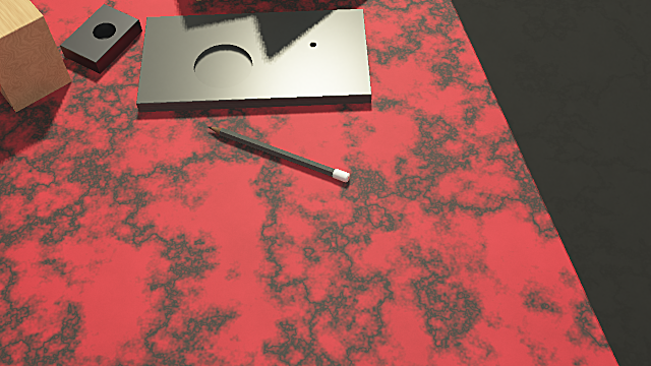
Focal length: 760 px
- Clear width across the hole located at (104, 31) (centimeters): 2.2
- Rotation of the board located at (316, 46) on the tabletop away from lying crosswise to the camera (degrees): 2
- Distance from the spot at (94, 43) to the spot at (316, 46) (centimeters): 20.9
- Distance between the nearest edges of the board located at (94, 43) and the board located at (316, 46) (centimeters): 0.6
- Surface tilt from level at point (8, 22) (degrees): 0
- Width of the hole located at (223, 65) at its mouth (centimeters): 5.4
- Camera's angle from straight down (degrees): 33
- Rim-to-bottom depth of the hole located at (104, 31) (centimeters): 1.2
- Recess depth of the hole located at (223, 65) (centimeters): 0.5
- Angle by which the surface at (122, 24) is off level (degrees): 0
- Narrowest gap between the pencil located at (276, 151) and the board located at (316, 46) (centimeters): 2.3
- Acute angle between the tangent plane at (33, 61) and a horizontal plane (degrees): 90
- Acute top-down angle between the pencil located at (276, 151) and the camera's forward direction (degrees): 65
